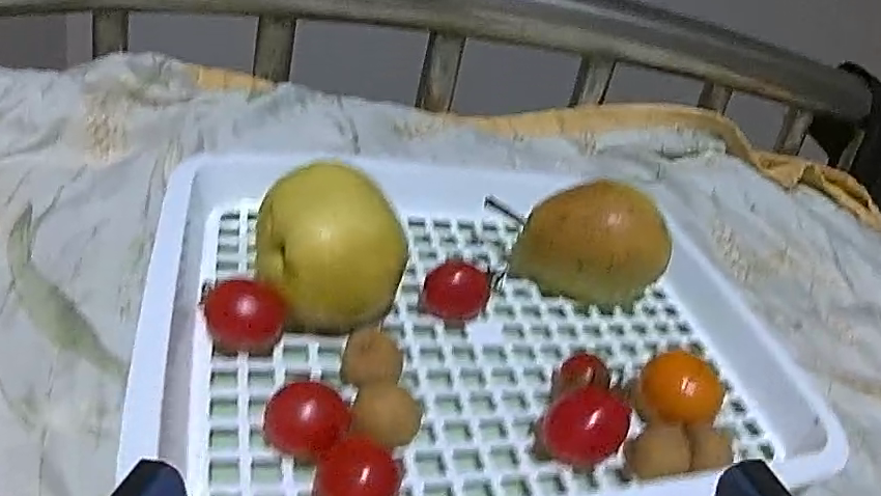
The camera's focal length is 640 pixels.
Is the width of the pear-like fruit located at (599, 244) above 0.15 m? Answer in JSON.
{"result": false}

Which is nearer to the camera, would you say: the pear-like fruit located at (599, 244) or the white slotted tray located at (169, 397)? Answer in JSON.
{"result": "white slotted tray"}

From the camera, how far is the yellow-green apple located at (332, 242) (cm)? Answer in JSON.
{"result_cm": 25.3}

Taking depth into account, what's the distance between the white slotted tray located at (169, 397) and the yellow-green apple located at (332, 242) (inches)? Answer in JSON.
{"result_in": 3.5}

